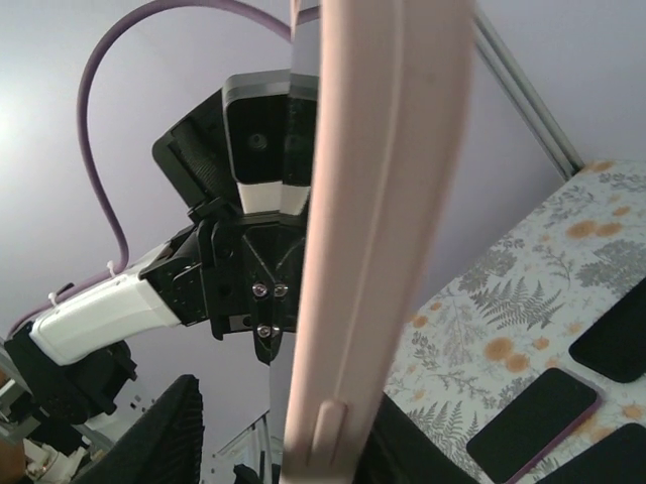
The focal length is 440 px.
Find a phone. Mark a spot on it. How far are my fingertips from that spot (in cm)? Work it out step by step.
Where the fingertips would meet: at (277, 400), depth ≈ 9.5 cm
Phone: at (553, 405), depth ≈ 47.8 cm
Forward = object depth - fingertip depth = 47.8 - 9.5 = 38.3 cm
Right of the fingertips ≈ 31.6 cm
Down from the fingertips ≈ 14.4 cm
Total distance = √(forward² + right² + down²) = √(38.3² + 31.6² + 14.4²) = 51.7 cm
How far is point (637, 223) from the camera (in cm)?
59.5
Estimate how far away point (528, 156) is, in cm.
81.2
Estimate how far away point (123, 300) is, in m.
0.36
